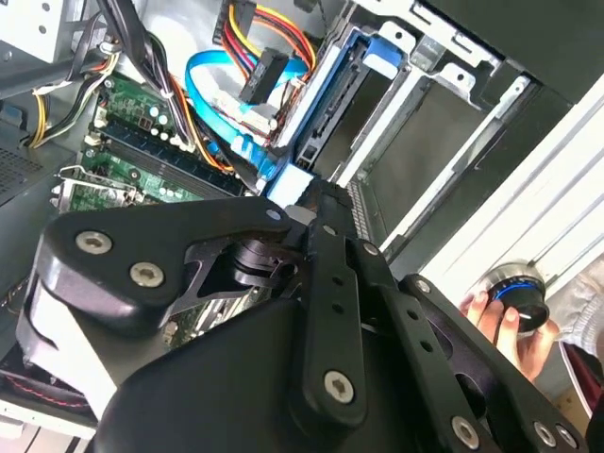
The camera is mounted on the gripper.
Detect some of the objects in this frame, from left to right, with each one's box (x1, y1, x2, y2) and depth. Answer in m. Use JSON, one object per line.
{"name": "multicolored wire bundle", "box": [24, 54, 119, 148], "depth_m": 0.304}
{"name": "green motherboard", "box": [70, 148, 203, 210], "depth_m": 0.369}
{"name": "green motherboard", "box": [102, 76, 175, 138], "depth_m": 0.325}
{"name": "green motherboard", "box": [166, 305, 205, 348], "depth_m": 0.432}
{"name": "multicolored wire bundle", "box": [171, 76, 233, 172], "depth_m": 0.280}
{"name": "multicolored wire bundle", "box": [222, 5, 316, 81], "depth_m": 0.166}
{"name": "black power connector", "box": [239, 48, 289, 105], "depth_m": 0.151}
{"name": "blue drive bracket", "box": [363, 37, 403, 80], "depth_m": 0.168}

